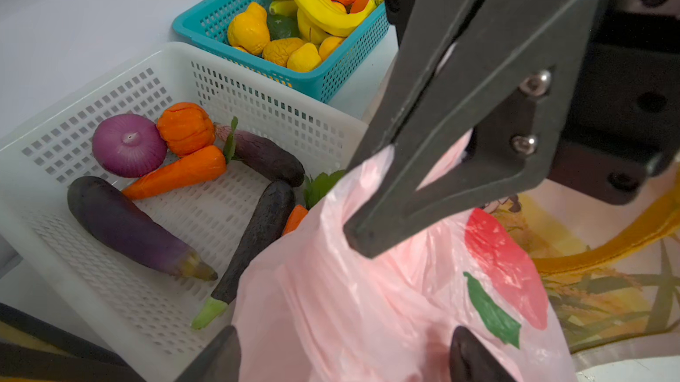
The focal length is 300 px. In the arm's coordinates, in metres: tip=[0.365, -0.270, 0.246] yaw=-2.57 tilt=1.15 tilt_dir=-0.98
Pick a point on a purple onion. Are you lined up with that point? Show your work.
Purple onion: pixel (129, 145)
Where the gripper would land if lowered straight down: (345, 347)
Offset right in the picture ≈ -0.259 m
Offset up in the picture ≈ 0.230 m
Picture right, in the arm's axes = (cos(yaw), sin(yaw)) = (cos(-2.57), sin(-2.57)) = (-0.841, -0.541)
Picture up, in the arm's axes = (-sin(yaw), cos(yaw)) = (0.541, -0.841)
Move = offset right * picture right + offset up * picture up = -0.259 * (-0.841, -0.541) + 0.230 * (0.541, -0.841) = (0.342, -0.053) m
New position = tip + move = (0.365, -0.270) + (0.342, -0.053) = (0.707, -0.323) m
Length of the move = sqrt(0.342^2 + (-0.053)^2) = 0.346 m
Lined up (within 0.02 m)? 0.346 >= 0.02, so no
